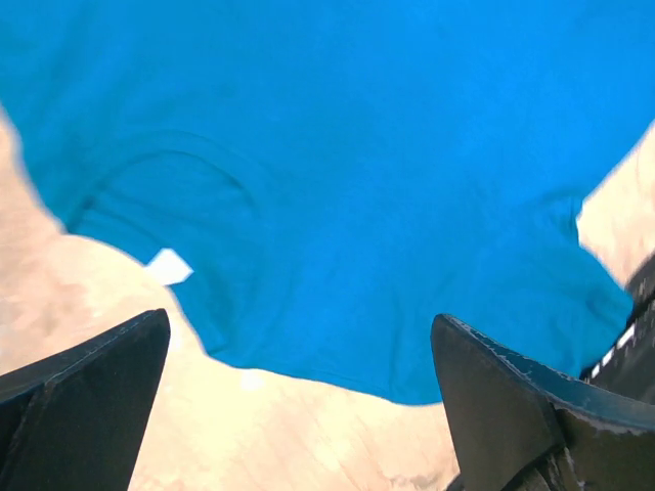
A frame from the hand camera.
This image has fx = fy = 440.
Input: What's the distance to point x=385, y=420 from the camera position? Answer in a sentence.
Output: Point x=385, y=420 sits 35.4 cm from the camera.
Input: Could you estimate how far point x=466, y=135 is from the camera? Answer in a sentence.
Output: The camera sees point x=466, y=135 at a depth of 34.1 cm.
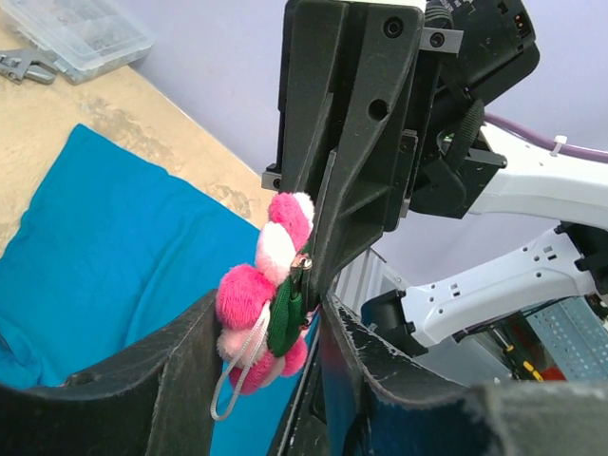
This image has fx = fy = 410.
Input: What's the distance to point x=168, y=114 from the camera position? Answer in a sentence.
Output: Point x=168, y=114 sits 68.9 cm from the camera.
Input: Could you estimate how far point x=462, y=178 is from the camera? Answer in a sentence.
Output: The camera sees point x=462, y=178 at a depth of 30.2 cm.
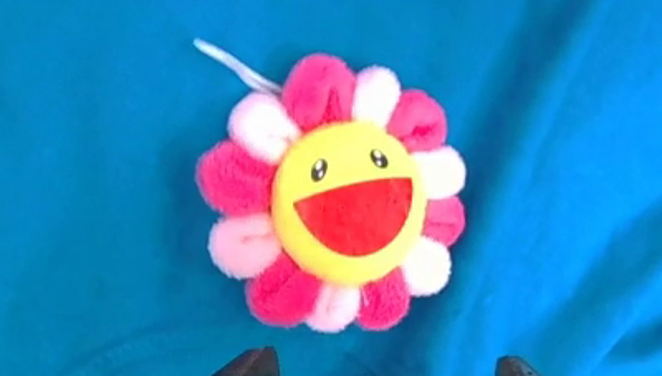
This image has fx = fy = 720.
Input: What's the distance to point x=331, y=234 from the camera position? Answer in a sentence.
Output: Point x=331, y=234 sits 17.4 cm from the camera.
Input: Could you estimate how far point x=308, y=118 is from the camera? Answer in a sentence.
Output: The camera sees point x=308, y=118 at a depth of 17.4 cm.
